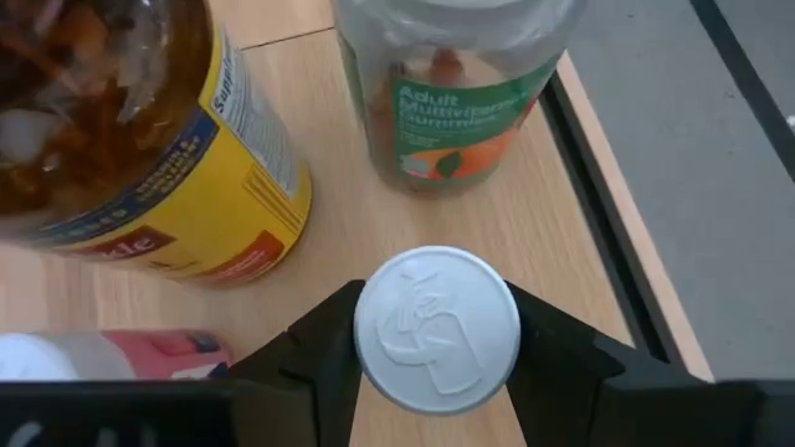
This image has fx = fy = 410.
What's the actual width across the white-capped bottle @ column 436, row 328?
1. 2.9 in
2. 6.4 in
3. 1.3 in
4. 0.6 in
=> 3
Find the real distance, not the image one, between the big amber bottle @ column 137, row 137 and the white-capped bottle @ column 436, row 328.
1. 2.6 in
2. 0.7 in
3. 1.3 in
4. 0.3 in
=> 1
